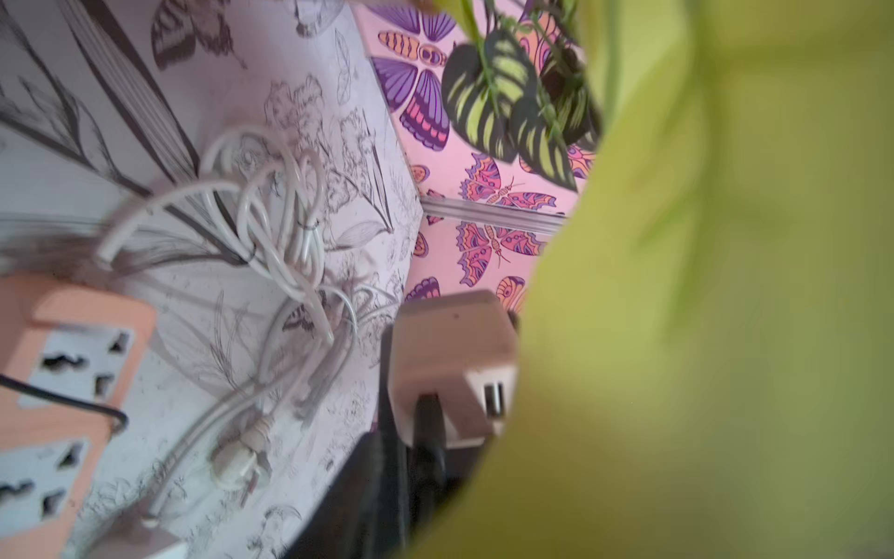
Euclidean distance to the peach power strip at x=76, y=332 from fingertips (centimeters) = 16.4
